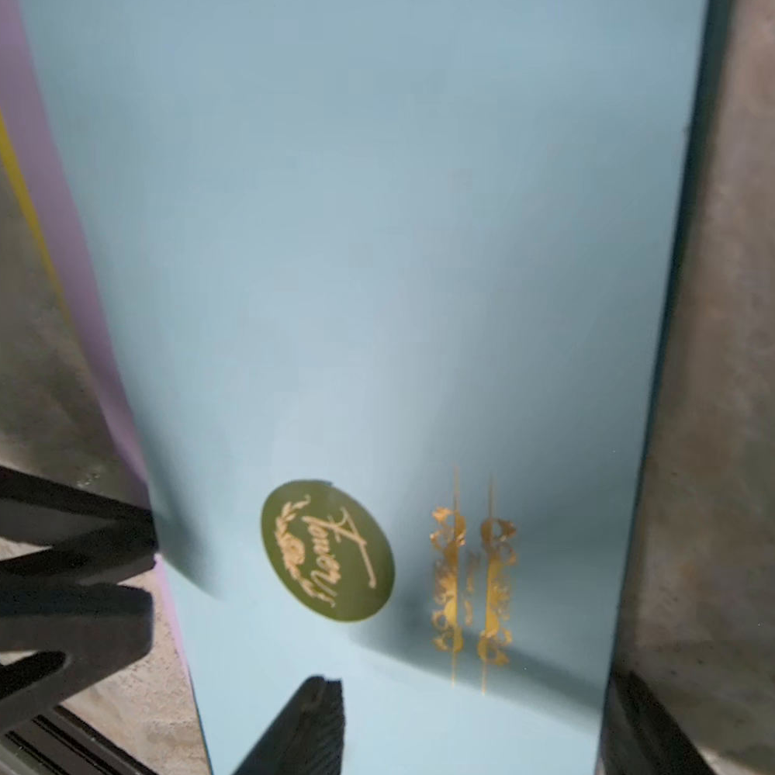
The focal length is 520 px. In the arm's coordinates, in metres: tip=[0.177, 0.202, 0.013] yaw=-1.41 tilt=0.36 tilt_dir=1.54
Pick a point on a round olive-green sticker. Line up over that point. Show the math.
Round olive-green sticker: at (326, 544)
Where the gripper would land: (486, 650)
Error right in the image ≈ -0.036 m
Error up in the image ≈ 0.015 m
Image right, in the arm's axes = (cos(yaw), sin(yaw)) = (cos(-1.41), sin(-1.41)) = (0.160, -0.987)
Image up, in the arm's axes = (-sin(yaw), cos(yaw)) = (0.987, 0.160)
Move = error right × image right + error up × image up = -0.036 × (0.160, -0.987) + 0.015 × (0.987, 0.160) = (0.009, 0.038) m
Goal = tip + move = (0.177, 0.202) + (0.009, 0.038) = (0.186, 0.240) m
Distance to move = √(0.009² + 0.038²) = 0.039 m
Lined up already (within 0.02 m)? 0.039 ≥ 0.02, so no
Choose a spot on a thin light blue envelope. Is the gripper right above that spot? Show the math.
Thin light blue envelope: at (372, 140)
Where the gripper would land: (486, 650)
Error right in the image ≈ -0.019 m
Error up in the image ≈ 0.087 m
Image right, in the arm's axes = (cos(yaw), sin(yaw)) = (cos(-1.41), sin(-1.41)) = (0.160, -0.987)
Image up, in the arm's axes = (-sin(yaw), cos(yaw)) = (0.987, 0.160)
Move = error right × image right + error up × image up = -0.019 × (0.160, -0.987) + 0.087 × (0.987, 0.160) = (0.083, 0.033) m
Goal = tip + move = (0.177, 0.202) + (0.083, 0.033) = (0.260, 0.235) m
Distance to move = √(0.083² + 0.033²) = 0.089 m
Lined up (within 0.02 m)? 0.089 ≥ 0.02, so no
